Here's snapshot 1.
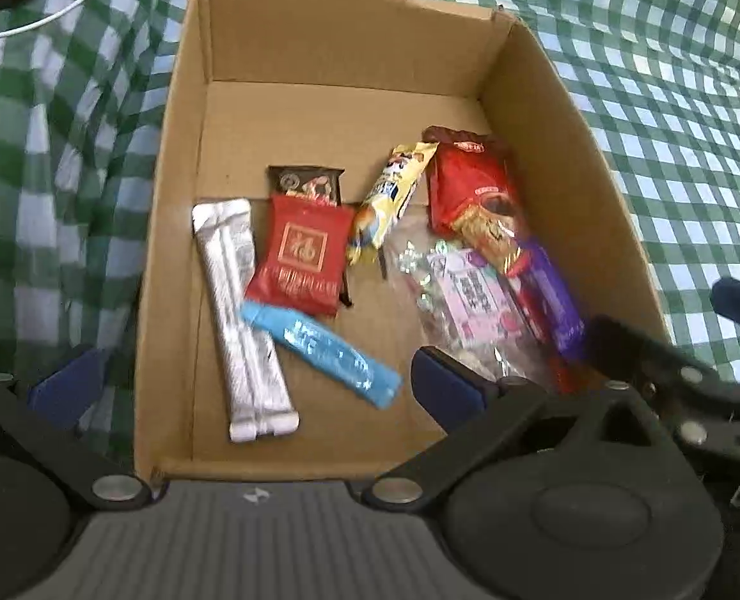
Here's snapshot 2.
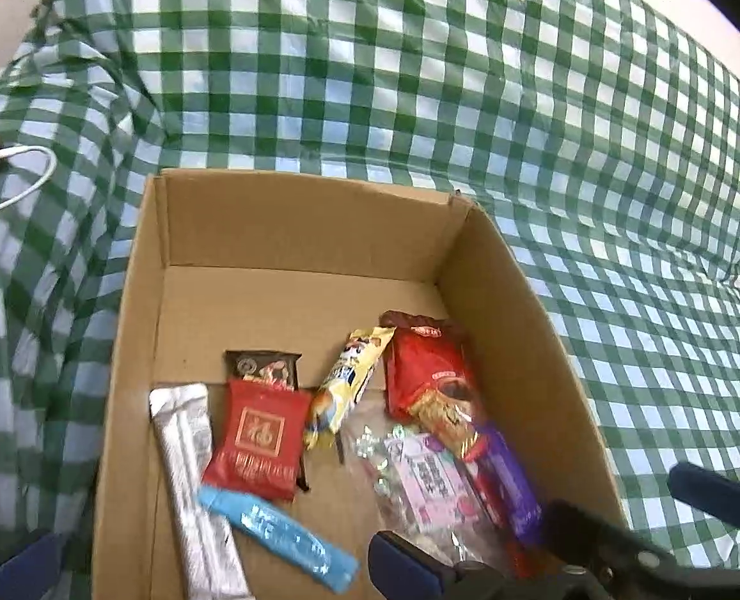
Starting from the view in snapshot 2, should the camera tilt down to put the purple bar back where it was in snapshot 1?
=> yes
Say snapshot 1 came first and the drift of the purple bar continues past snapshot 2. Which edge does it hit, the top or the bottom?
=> the bottom
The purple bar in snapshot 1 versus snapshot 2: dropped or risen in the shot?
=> risen
